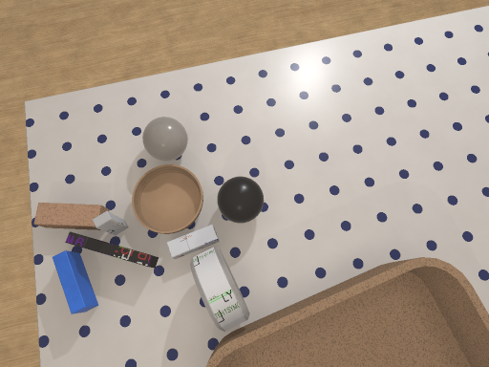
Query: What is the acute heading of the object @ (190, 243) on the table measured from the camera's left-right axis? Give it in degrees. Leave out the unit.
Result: 22
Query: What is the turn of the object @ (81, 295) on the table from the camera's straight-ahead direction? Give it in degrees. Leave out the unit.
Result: 25
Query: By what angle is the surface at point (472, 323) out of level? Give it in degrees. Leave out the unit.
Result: 90
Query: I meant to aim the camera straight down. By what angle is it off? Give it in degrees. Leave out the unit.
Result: 17
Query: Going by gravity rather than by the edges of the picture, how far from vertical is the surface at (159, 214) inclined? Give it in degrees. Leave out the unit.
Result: 90
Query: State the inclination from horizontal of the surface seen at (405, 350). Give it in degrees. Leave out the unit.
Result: 0
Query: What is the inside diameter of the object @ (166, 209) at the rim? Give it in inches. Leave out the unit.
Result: 3
